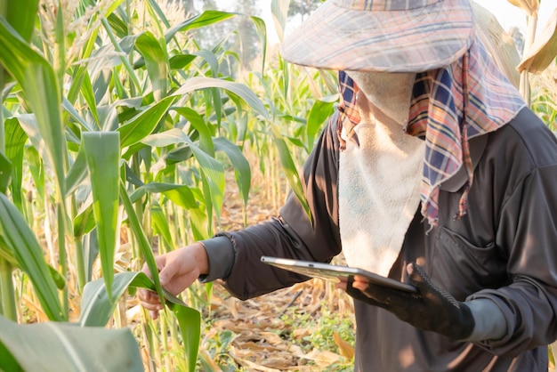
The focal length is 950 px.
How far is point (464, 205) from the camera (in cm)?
145.4
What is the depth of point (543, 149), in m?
1.445
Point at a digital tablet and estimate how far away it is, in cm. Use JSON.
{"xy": [334, 271], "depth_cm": 128.5}
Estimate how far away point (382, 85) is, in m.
1.451
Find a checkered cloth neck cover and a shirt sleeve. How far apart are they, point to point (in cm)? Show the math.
Checkered cloth neck cover: pixel (446, 118), depth ≈ 138.5 cm
Shirt sleeve: pixel (290, 227), depth ≈ 177.3 cm
Difference in the image plane ≈ 28.3 cm
Depth difference = 177.3 - 138.5 = 38.8 cm
Total distance = √(difference in the image plane² + depth difference²) = √(28.3² + 38.8²) = 48.0 cm
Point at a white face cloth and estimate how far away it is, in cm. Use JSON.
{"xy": [380, 173], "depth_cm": 161.0}
